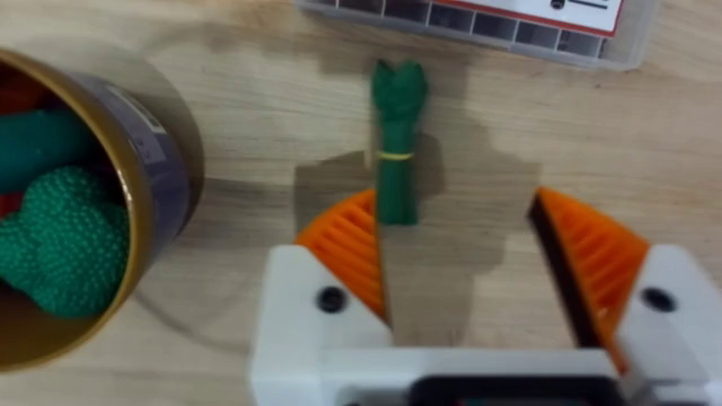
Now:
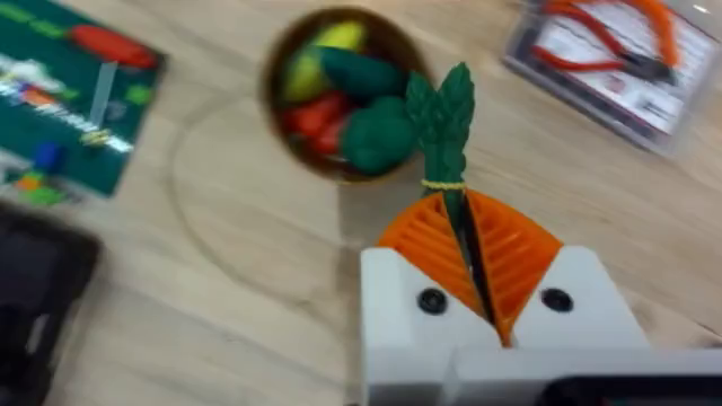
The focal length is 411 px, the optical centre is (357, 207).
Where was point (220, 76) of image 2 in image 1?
out of view
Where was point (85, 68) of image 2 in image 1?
out of view
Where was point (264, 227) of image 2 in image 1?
[29, 383]
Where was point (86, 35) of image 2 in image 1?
out of view
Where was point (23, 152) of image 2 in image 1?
out of view
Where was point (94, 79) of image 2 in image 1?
out of view
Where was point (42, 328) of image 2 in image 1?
out of view
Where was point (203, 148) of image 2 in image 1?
out of view
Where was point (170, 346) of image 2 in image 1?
out of view
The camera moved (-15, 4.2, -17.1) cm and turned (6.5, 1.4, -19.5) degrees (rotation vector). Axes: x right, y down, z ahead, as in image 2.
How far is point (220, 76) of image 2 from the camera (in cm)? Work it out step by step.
Match in image 1: out of view, so can't triangulate
Depth by eye ≈ 40.2 cm
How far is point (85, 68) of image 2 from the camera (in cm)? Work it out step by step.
Match in image 1: out of view, so can't triangulate
Depth by eye ≈ 39.4 cm
